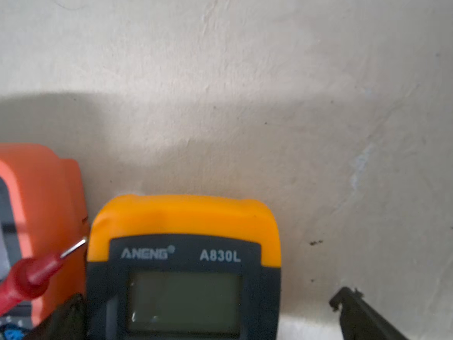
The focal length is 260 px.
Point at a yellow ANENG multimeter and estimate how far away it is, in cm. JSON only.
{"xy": [185, 255], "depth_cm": 9.0}
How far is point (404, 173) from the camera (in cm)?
11.0
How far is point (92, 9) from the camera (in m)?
0.126
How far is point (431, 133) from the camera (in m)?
0.107
